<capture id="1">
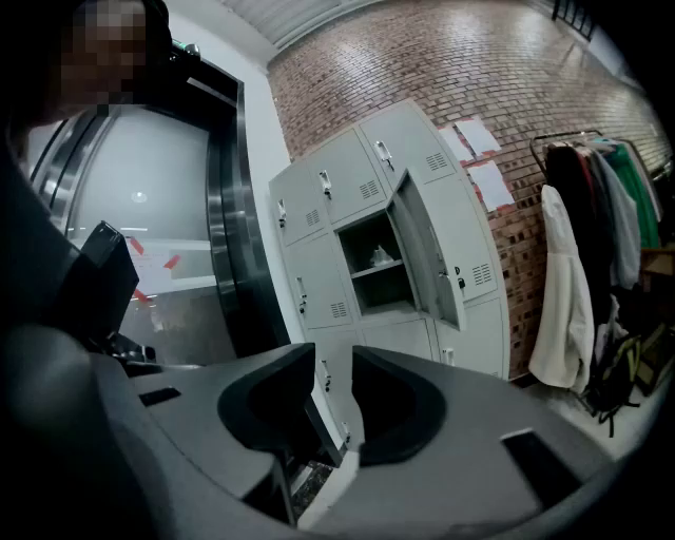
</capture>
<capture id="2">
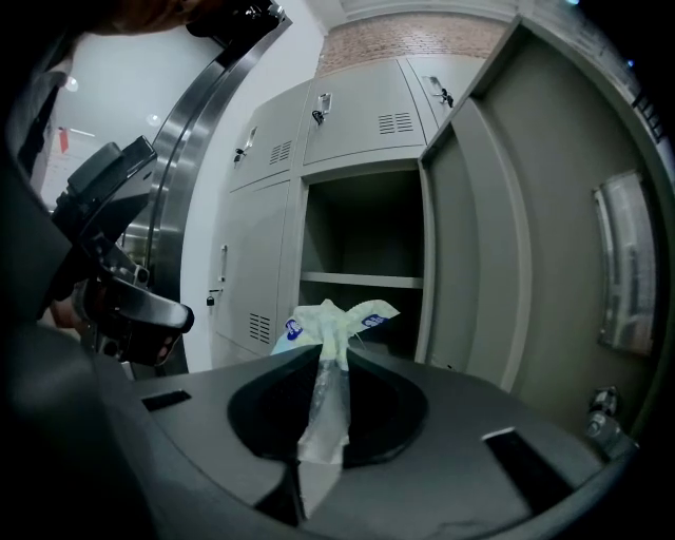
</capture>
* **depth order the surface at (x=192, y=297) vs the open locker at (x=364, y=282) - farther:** the surface at (x=192, y=297)
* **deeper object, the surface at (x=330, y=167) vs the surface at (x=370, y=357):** the surface at (x=330, y=167)
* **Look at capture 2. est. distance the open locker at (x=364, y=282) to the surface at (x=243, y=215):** 364 mm
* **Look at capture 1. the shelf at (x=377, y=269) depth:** 671 mm
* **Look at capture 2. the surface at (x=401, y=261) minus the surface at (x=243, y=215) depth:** 199 mm
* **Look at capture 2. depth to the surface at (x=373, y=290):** 625 mm
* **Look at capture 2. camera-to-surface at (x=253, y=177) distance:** 390 mm
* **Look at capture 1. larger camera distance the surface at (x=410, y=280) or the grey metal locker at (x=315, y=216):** the grey metal locker at (x=315, y=216)
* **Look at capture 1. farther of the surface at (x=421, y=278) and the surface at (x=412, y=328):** the surface at (x=412, y=328)
